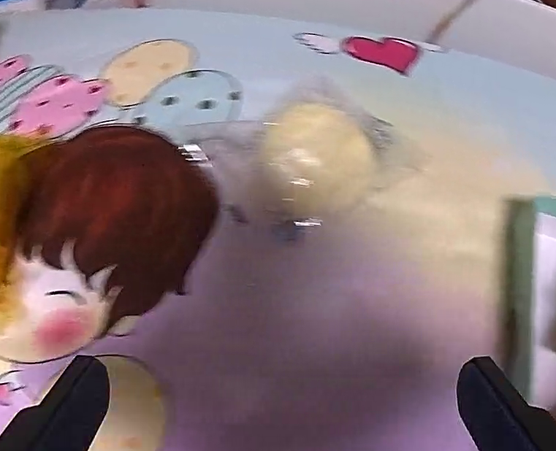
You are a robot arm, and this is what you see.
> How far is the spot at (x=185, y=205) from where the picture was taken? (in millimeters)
Approx. 220 mm
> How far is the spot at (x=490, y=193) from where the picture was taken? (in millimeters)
Approx. 232 mm
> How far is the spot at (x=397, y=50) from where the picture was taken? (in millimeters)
Approx. 289 mm
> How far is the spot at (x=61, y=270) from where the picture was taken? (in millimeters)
Approx. 198 mm
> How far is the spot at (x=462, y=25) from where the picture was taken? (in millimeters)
Approx. 314 mm
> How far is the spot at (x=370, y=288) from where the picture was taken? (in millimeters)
Approx. 202 mm
